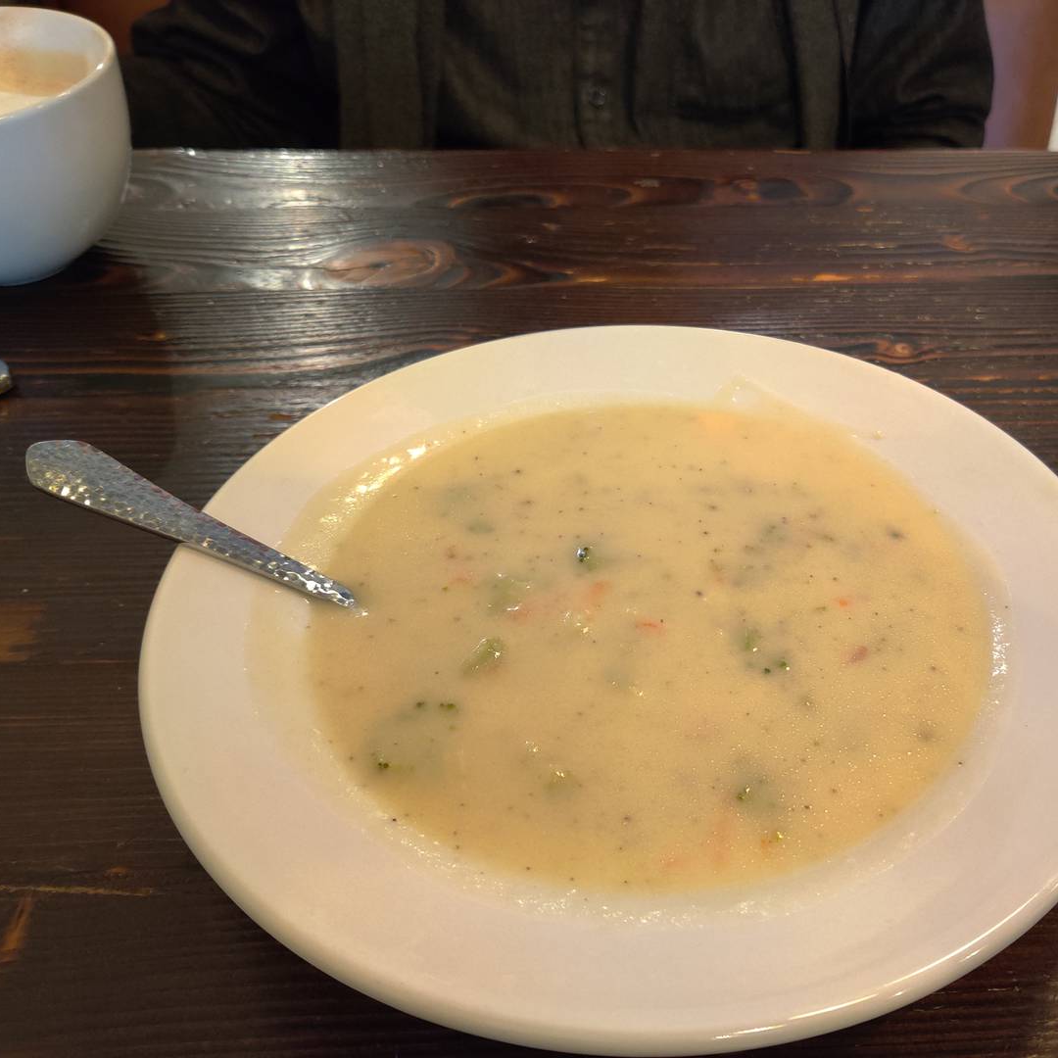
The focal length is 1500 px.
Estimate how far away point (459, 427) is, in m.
0.452
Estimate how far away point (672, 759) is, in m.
0.353
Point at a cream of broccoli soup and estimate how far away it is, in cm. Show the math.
Pixel: (648, 642)
Edges: (309, 642), (991, 642)
Size in pixels = 991 − 309 = 682 px
True size ≈ 17.4 cm
Depth = focal length × true size ÷ size in pixels = 1500 × 17.4 ÷ 682 = 38.3 cm
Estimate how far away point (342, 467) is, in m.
0.427
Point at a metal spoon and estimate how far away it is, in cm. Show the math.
Pixel: (164, 513)
Edges: (25, 452), (356, 604)
Size in pixels = √((356 − 25)² + (604 − 452)²) = 364 px
True size ≈ 9.9 cm
Depth = focal length × true size ÷ size in pixels = 1500 × 9.9 ÷ 364 = 40.8 cm
